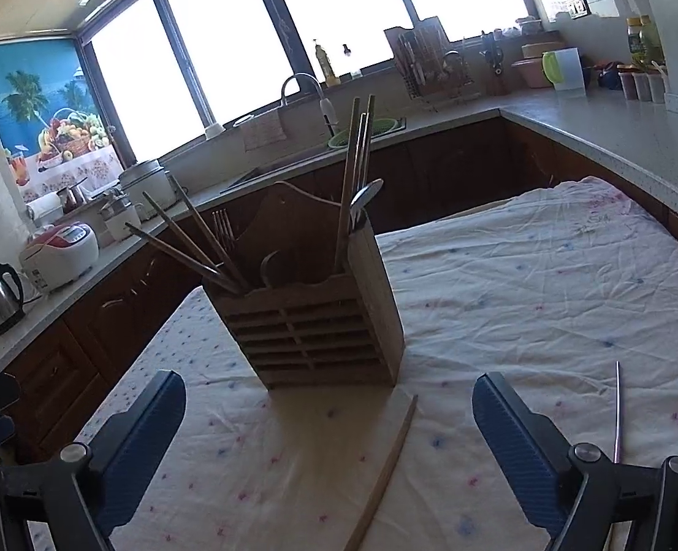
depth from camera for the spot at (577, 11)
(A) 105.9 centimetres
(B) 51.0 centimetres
A

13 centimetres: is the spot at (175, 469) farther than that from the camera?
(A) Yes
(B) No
A

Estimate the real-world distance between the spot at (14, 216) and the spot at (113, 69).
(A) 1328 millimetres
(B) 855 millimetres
A

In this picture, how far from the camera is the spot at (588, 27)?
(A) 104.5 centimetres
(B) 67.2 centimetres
A

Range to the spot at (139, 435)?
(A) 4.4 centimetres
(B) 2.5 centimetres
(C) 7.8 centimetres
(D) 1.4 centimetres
C

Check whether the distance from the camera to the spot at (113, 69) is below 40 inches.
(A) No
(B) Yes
A

